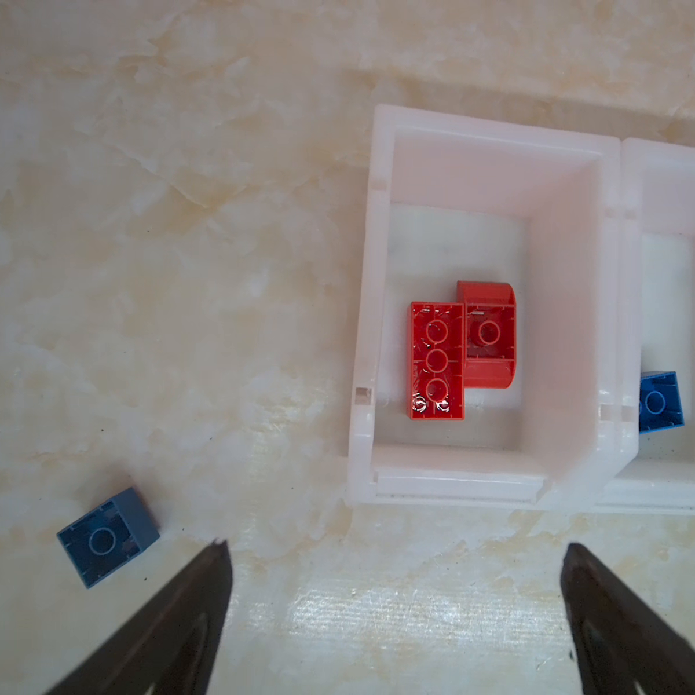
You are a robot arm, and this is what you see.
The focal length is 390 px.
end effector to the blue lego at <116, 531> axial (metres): 0.082
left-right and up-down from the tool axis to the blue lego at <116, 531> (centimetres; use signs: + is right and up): [-14.6, -8.9]
